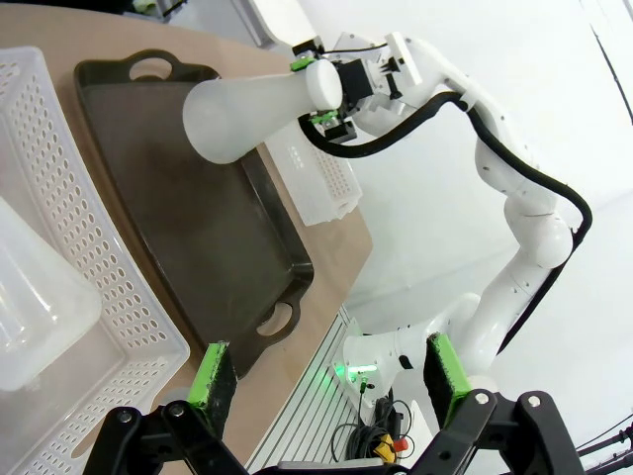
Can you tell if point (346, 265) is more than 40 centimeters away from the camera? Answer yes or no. Yes
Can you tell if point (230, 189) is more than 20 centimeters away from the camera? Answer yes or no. Yes
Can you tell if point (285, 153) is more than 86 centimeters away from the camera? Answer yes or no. No
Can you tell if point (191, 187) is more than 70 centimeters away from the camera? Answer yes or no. No
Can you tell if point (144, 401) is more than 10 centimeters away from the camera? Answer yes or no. Yes
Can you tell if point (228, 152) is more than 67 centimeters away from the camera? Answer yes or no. No
